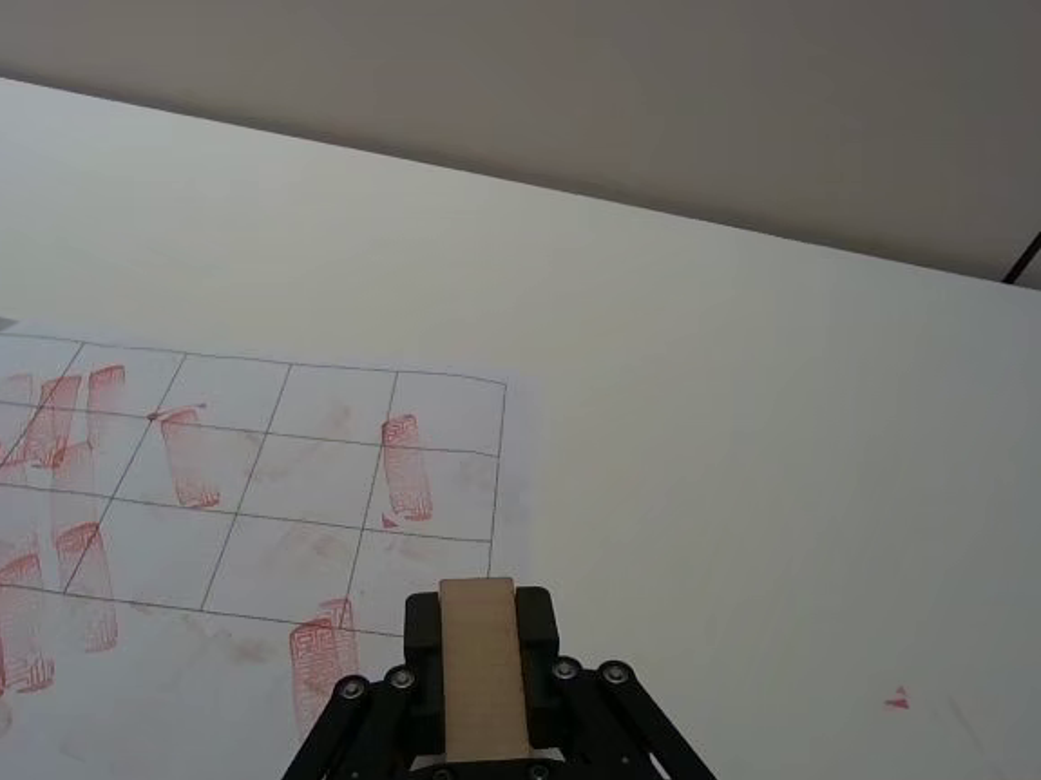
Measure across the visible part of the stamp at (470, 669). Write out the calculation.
Real span ≈ 1.8 cm
Endpoints: (442, 671), (521, 667)
Span in pixels = √((521 - 442)² + (671 - 667)²) = 79 px
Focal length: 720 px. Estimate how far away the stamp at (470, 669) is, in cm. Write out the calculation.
Depth = focal length · real span / span in pixels = 720 · 1.8 / 79 = 16.4 cm
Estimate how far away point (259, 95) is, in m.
0.37
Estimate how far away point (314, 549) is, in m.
0.22
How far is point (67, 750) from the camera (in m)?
0.19
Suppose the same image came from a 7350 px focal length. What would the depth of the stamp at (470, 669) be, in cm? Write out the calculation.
Depth = focal length · real span / span in pixels = 7350 · 1.8 / 79 = 167.5 cm
